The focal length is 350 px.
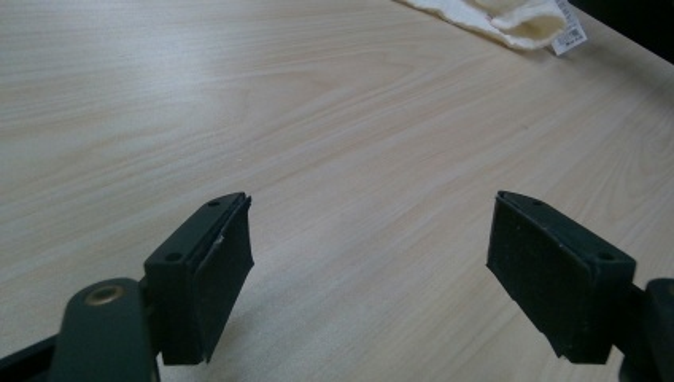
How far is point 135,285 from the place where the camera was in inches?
2.54

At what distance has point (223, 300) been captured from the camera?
8.0cm

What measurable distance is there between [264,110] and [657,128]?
36.2 cm

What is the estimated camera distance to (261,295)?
13.1 cm

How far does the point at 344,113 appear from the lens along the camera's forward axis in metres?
0.209

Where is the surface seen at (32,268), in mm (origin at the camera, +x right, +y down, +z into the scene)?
(-103, 26, 116)

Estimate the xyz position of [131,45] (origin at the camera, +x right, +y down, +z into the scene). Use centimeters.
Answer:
(-11.8, -8.3, 19.6)

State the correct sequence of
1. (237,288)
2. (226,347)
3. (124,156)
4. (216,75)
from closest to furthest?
(237,288), (226,347), (124,156), (216,75)

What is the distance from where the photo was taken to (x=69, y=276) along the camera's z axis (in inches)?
4.62

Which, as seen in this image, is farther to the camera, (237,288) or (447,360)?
(447,360)

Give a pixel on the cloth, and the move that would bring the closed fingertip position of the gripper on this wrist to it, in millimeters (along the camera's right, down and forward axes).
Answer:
(509, 18), offset (170, -188, 244)

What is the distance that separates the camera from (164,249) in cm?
6.9

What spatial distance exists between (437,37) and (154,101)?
0.813ft

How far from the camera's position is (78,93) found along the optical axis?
165 mm

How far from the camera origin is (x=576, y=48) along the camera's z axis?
40.0 centimetres

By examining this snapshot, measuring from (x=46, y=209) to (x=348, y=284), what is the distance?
119 millimetres

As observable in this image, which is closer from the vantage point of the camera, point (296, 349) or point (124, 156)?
point (296, 349)

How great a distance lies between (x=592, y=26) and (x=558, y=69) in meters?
0.214
